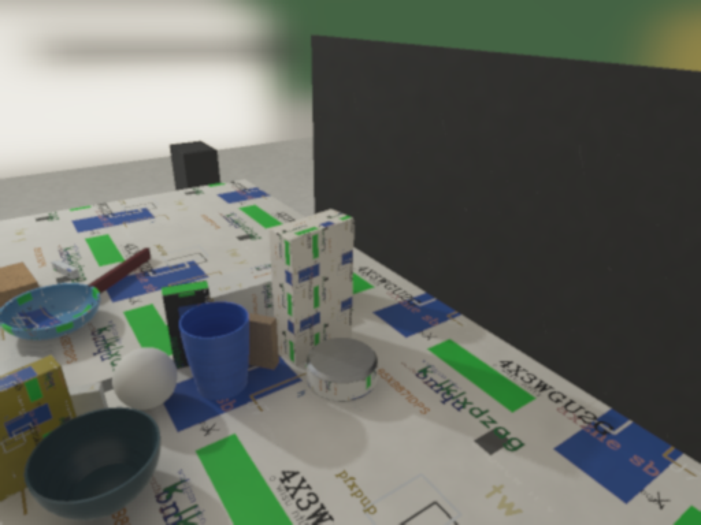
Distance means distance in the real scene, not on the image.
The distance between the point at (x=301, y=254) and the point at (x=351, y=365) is 5.5 inches.
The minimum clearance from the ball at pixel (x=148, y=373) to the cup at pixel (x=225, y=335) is 0.6 inches.
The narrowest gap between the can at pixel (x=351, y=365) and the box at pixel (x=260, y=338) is 1.7 inches.
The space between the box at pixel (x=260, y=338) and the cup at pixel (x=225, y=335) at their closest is 0.2 inches.
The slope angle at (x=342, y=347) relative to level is 0 degrees.
